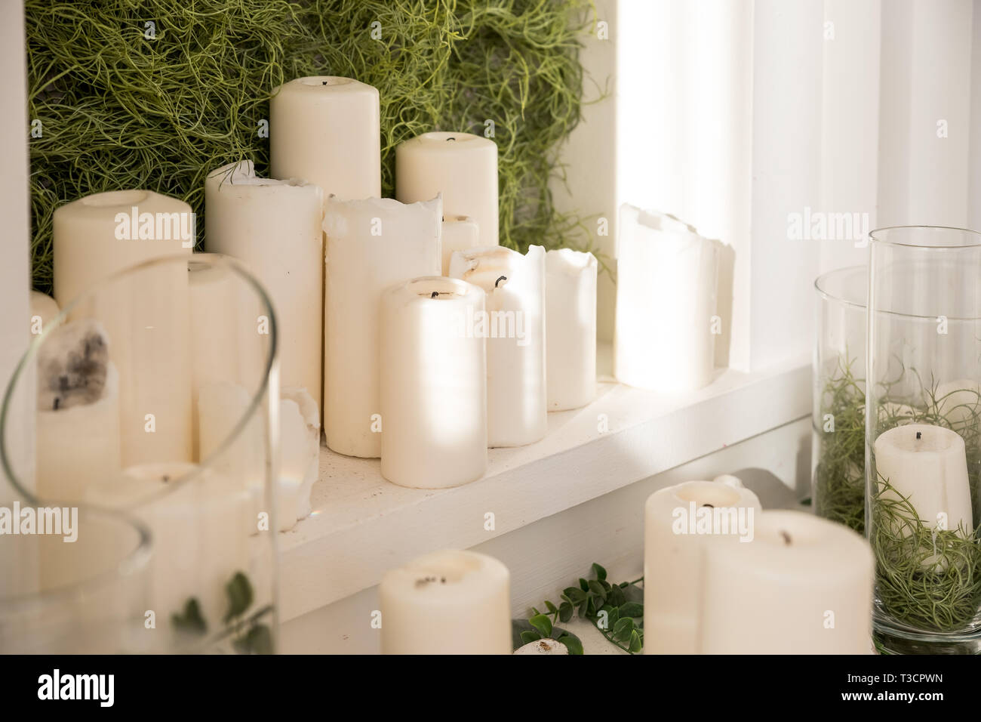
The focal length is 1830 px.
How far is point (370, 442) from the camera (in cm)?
126.7
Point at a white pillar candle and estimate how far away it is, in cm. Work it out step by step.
Location: (136, 309)
Edge pixels: (110, 192), (169, 460)
Apparent span = √((169 − 110)² + (460 − 192)²) = 274 px
Real span ≈ 15.9 cm
Depth = focal length × real span / apparent span = 1830 × 15.9 / 274 = 106.2 cm
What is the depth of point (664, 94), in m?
1.434
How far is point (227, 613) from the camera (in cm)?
93.0
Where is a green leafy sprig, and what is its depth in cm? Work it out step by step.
Location: (597, 610)
Edge pixels: (528, 620), (643, 608)
Apparent span = √((643 − 528)² + (620 − 608)²) = 116 px
Real span ≈ 8.1 cm
Depth = focal length × real span / apparent span = 1830 × 8.1 / 116 = 127.8 cm
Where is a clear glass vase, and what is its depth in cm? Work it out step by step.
Location: (841, 397)
Edge pixels: (841, 269), (841, 522)
Apparent span = 522 − 269 = 253 px
Real span ≈ 18.4 cm
Depth = focal length × real span / apparent span = 1830 × 18.4 / 253 = 133.1 cm
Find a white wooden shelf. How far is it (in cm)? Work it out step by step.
Location: (523, 479)
Edge pixels: (280, 569), (810, 381)
Apparent span = √((810 − 280)² + (569 − 381)²) = 562 px
Real span ≈ 38.9 cm
Depth = focal length × real span / apparent span = 1830 × 38.9 / 562 = 126.7 cm
